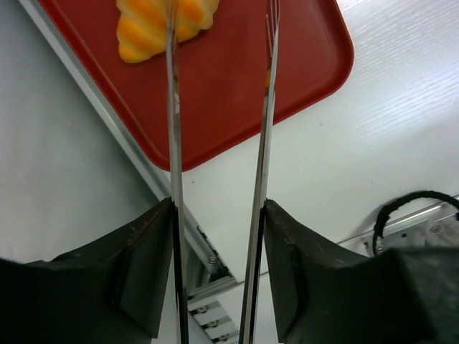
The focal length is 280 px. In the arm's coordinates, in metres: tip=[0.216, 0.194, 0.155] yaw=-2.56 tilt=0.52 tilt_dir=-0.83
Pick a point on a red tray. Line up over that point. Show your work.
Red tray: pixel (224, 62)
Spot straight below the gripper: (237, 142)
Offset right in the image ~ -0.013 m
Offset up in the image ~ 0.075 m
Image right, in the arm's axes = (cos(yaw), sin(yaw)) = (cos(-2.56), sin(-2.56)) = (-0.836, -0.549)
Image up, in the arm's axes = (-sin(yaw), cos(yaw)) = (0.549, -0.836)
Move = offset right * image right + offset up * image up = -0.013 * (-0.836, -0.549) + 0.075 * (0.549, -0.836) = (0.052, -0.056) m
New position = tip + move = (0.216, 0.194) + (0.052, -0.056) = (0.268, 0.138) m
Distance to move = sqrt(0.052**2 + (-0.056)**2) = 0.076 m
Lined up already (within 0.02 m)? 0.076 >= 0.02, so no
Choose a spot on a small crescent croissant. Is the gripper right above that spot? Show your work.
Small crescent croissant: pixel (140, 31)
Spot straight below the gripper: (237, 142)
Offset right in the image ~ -0.080 m
Offset up in the image ~ 0.099 m
Image right, in the arm's axes = (cos(yaw), sin(yaw)) = (cos(-2.56), sin(-2.56)) = (-0.836, -0.549)
Image up, in the arm's axes = (-sin(yaw), cos(yaw)) = (0.549, -0.836)
Move = offset right * image right + offset up * image up = -0.080 * (-0.836, -0.549) + 0.099 * (0.549, -0.836) = (0.121, -0.039) m
New position = tip + move = (0.216, 0.194) + (0.121, -0.039) = (0.337, 0.155) m
Distance to move = sqrt(0.121**2 + (-0.039)**2) = 0.127 m
Lined up (within 0.02 m)? 0.127 >= 0.02, so no
